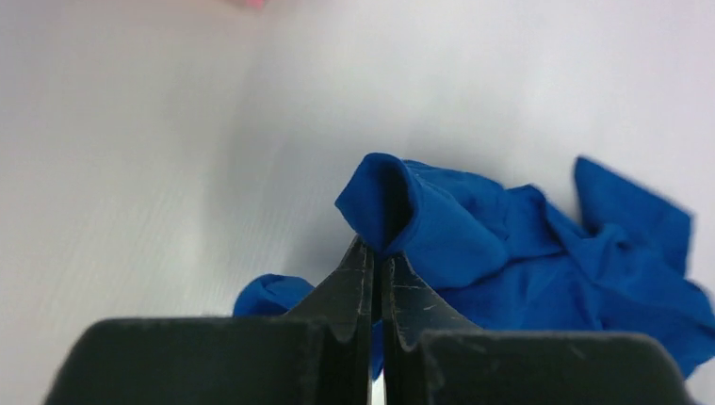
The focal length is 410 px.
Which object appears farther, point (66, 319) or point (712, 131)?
point (712, 131)

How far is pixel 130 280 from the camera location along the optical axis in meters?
0.285

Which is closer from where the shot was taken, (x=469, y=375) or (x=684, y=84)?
(x=469, y=375)

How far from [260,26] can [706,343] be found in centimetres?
48.3

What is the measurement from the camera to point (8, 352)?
0.879ft

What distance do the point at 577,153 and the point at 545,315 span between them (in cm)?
16.0

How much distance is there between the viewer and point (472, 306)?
311mm

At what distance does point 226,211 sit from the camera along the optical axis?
0.301 meters

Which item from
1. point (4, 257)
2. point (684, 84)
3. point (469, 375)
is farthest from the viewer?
point (684, 84)

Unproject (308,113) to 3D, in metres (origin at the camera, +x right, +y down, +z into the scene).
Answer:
(-0.037, -0.069, 0.316)

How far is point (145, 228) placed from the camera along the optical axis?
287 millimetres

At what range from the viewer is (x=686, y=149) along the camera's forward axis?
0.423m

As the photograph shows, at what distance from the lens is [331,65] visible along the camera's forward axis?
32.0 centimetres

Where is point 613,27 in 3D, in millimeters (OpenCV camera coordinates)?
(262, -178, 396)

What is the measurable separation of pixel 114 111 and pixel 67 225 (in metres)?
0.082

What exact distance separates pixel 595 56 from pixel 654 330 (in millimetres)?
267

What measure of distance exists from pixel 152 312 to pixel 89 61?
0.575 feet

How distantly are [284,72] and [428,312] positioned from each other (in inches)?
10.61

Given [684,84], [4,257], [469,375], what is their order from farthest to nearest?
[684,84], [4,257], [469,375]

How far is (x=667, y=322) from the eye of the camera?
0.358 meters

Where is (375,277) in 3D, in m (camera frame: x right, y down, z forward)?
(0.005, 0.020, 0.107)

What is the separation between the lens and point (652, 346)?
3.2 cm

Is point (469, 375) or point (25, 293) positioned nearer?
point (469, 375)
